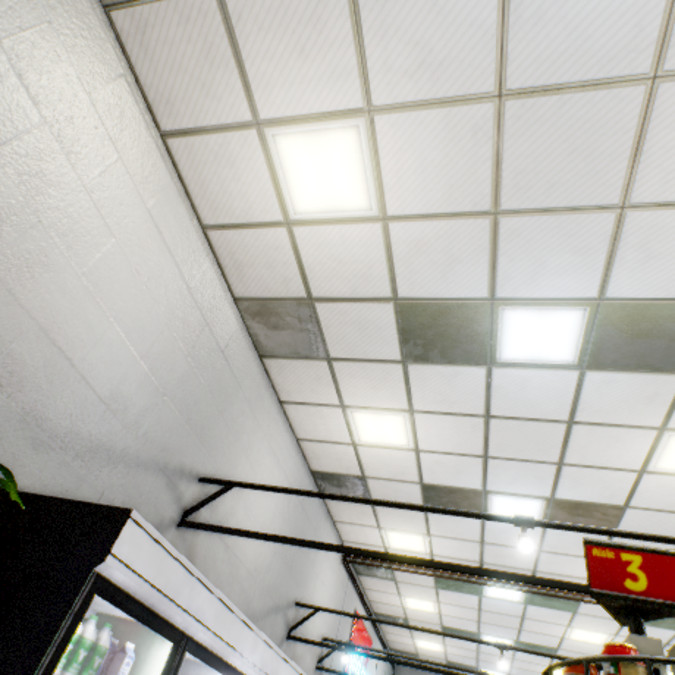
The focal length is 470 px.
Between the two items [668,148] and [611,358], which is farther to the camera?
[611,358]

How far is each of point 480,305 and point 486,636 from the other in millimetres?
10734

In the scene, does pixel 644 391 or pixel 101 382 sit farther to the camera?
pixel 644 391

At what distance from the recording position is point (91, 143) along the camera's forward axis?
10.6 feet

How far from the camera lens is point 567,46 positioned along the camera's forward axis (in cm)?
283

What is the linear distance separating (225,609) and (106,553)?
4.53 ft

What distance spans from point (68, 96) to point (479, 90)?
2.68m

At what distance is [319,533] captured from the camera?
8.00 metres

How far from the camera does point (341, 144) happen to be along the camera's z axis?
359 centimetres

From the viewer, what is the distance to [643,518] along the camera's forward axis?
626 cm

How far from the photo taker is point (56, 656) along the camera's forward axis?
6.50 feet

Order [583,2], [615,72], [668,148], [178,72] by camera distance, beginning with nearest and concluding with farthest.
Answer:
[583,2], [615,72], [668,148], [178,72]

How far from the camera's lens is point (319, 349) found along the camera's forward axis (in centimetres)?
535

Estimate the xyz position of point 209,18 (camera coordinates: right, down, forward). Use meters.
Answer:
(-0.87, -2.15, 3.19)

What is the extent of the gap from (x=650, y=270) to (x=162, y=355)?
4054 mm

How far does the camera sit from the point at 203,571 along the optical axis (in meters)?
4.66

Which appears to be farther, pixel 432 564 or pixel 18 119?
pixel 432 564

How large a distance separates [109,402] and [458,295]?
10.0ft

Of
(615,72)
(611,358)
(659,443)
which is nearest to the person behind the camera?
(615,72)

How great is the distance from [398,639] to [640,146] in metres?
14.6

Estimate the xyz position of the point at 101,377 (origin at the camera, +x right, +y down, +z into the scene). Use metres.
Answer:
(-1.68, 0.29, 3.37)

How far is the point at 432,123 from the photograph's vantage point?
10.9 feet

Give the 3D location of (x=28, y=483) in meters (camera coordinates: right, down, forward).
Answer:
(-1.86, 0.88, 2.85)
